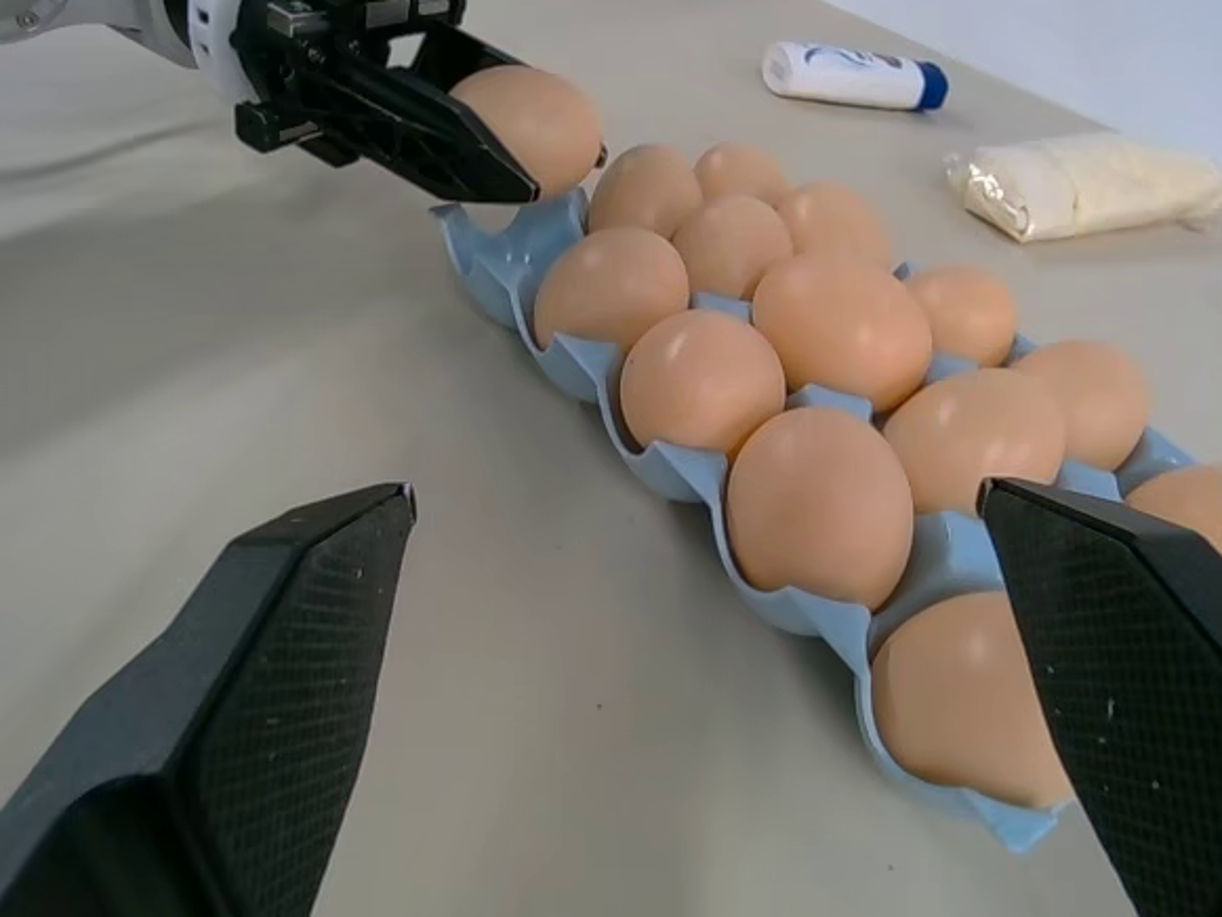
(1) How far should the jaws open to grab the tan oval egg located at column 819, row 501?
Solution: approx. 41 mm
